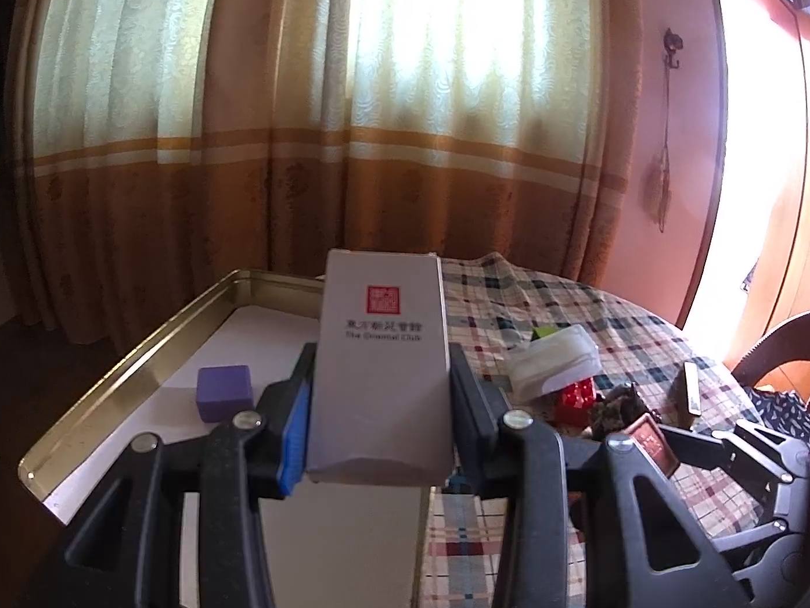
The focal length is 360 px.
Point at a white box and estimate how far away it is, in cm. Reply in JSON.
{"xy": [380, 404], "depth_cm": 9.3}
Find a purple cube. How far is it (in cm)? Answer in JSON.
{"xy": [222, 394], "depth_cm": 20.5}
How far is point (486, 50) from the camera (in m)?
0.635
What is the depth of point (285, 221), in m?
0.773
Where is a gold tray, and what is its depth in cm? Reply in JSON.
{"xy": [132, 381], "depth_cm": 18.6}
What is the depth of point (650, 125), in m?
0.700
